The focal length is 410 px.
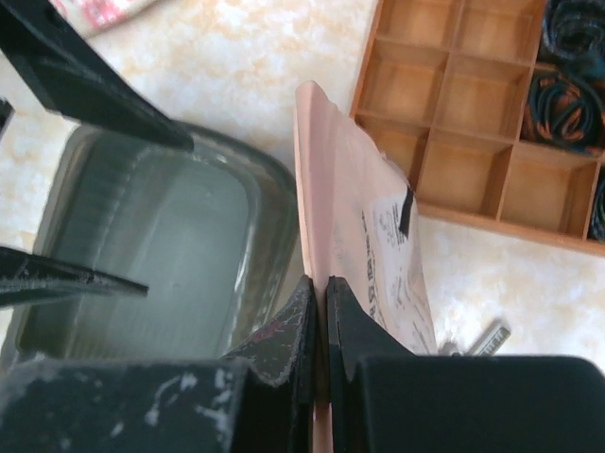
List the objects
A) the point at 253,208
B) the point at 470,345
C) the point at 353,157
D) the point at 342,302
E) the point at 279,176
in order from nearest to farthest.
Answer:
the point at 342,302 → the point at 353,157 → the point at 253,208 → the point at 279,176 → the point at 470,345

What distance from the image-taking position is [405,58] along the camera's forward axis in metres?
0.456

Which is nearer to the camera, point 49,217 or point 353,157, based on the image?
point 353,157

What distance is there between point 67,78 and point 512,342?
0.452m

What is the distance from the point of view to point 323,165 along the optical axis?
0.146 metres

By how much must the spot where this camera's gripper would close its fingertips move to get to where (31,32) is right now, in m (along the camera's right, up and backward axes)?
(-0.117, 0.099, -0.024)

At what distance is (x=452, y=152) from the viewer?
45.0cm

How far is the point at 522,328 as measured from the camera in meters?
0.424

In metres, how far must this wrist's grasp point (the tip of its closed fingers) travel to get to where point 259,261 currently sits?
0.240

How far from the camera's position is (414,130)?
0.437 meters

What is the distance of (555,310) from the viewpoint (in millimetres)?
420

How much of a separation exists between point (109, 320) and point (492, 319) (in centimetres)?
45.0

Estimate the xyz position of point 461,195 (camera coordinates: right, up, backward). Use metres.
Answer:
(0.179, 0.035, -0.444)

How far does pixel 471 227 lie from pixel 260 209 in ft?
0.783

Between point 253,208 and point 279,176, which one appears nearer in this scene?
point 253,208

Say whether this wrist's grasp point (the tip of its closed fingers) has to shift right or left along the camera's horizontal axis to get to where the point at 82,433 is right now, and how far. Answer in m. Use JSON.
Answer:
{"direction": "left", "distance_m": 0.025}

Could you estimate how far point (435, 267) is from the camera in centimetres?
44.8

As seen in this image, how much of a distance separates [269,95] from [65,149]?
0.226 m

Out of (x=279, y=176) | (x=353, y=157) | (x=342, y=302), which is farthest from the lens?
(x=279, y=176)

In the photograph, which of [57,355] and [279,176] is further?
[57,355]

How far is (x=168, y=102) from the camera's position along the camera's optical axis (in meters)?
0.526

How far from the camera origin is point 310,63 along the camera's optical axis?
495mm

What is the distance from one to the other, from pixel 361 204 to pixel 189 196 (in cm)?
36.8

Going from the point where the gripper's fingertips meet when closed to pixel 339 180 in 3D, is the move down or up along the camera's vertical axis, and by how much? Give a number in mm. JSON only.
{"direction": "up", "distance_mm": 39}

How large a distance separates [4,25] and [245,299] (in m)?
0.265

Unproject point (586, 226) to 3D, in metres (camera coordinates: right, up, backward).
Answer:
(0.279, 0.000, -0.376)

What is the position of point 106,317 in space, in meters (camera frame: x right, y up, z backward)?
(-0.236, -0.110, -0.513)
